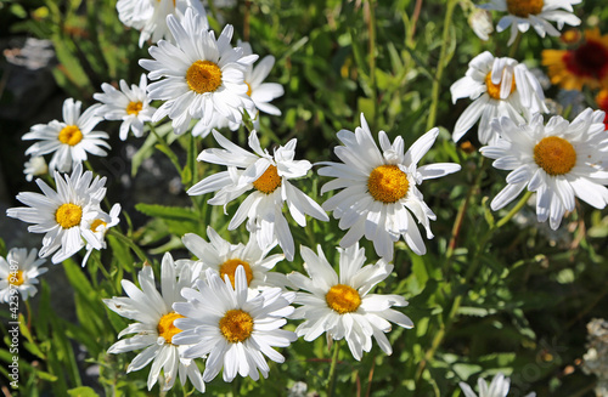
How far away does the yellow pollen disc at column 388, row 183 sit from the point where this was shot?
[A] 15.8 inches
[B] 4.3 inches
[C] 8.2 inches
A
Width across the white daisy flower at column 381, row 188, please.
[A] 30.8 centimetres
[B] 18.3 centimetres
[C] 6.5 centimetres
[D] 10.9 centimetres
C
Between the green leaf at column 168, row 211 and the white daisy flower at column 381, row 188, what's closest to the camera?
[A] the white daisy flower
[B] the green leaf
A
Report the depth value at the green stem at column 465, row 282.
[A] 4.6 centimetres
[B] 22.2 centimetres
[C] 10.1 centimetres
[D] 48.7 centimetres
D
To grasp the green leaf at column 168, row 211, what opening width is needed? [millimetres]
7 millimetres.
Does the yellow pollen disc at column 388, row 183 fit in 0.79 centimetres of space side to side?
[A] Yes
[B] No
B
